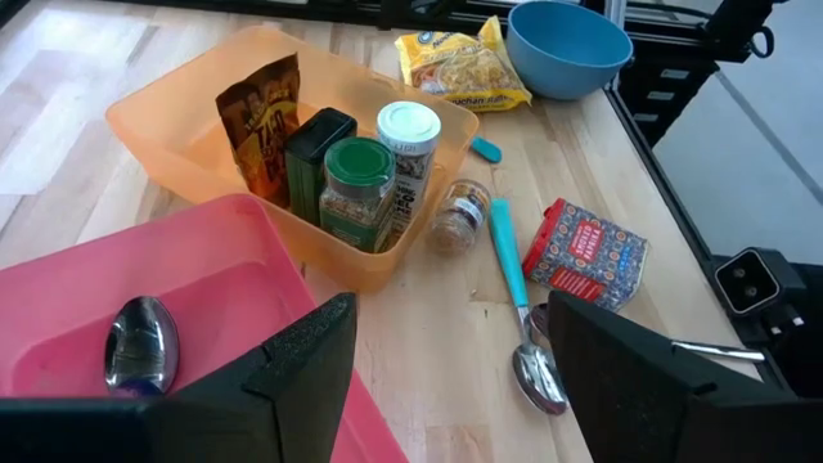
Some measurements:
(1) How should I move — left/right, up/down — so the gripper aims at the blue bowl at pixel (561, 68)?
Solution: Needs 15.0cm right and 7.2cm up to point at the blue bowl.
(2) Is the white-capped jar at pixel (406, 120) or the packet at pixel (259, 102) nearer my end effector?
Solution: The closer one is the white-capped jar.
(3) In this camera frame, is the orange bin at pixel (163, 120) above or below where the gripper is pointing, i.e. should it move up or down?
Solution: Up, toward the orange bin.
(4) How far off are the gripper fingertips from the small jar at pixel (358, 193)?
Solution: Approximately 15.9cm.
